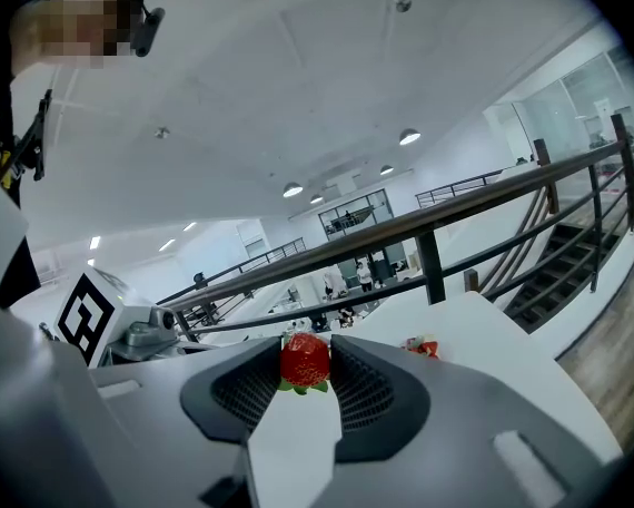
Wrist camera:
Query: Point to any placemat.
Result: I can't spot any placemat.
